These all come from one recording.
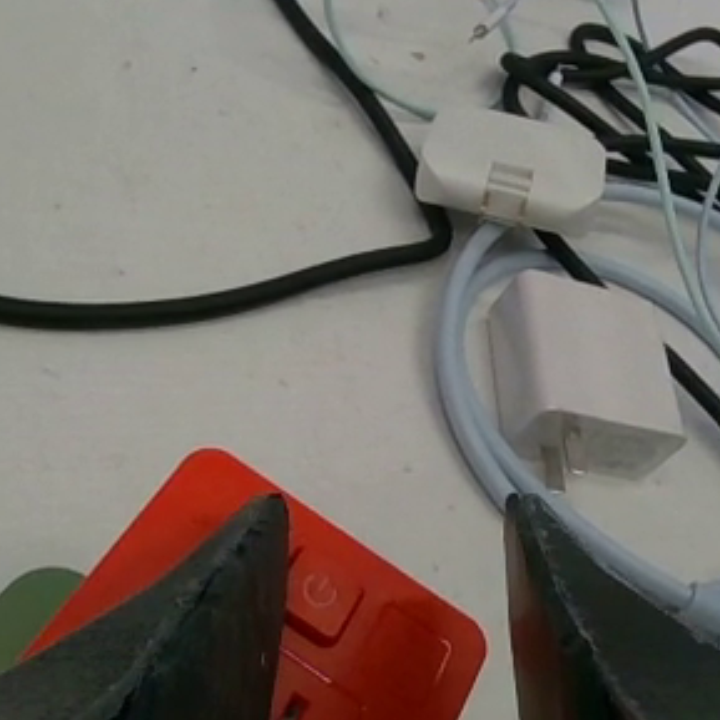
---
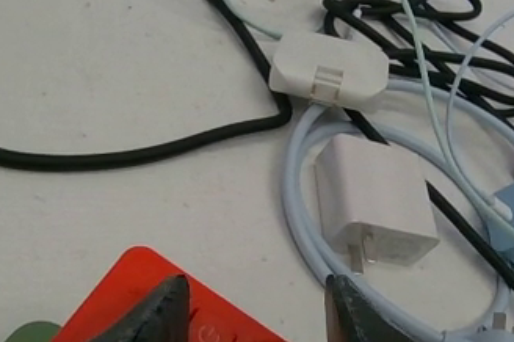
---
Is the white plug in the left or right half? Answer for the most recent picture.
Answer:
right
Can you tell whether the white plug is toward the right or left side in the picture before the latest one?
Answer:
right
